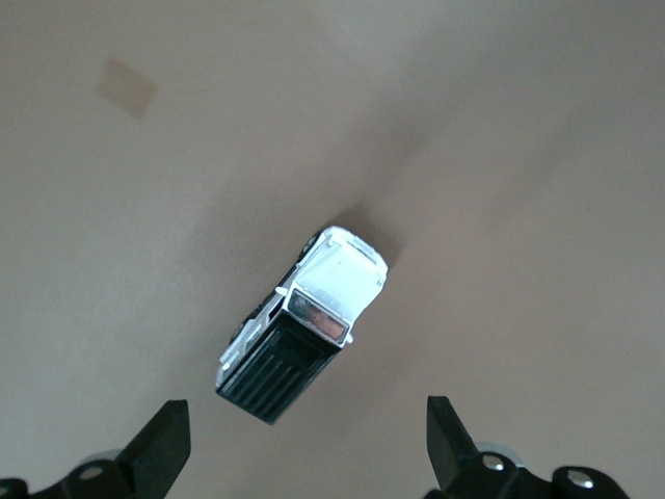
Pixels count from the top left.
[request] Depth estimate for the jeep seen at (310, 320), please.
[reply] Its depth is about 235 mm.
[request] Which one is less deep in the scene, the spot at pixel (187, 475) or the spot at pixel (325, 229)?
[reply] Closer: the spot at pixel (325, 229)
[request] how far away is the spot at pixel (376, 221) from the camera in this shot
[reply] The camera is 261 mm from the spot at pixel (376, 221).
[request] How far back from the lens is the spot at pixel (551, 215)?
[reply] It's about 261 mm away.
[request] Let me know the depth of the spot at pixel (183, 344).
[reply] That's 287 mm.
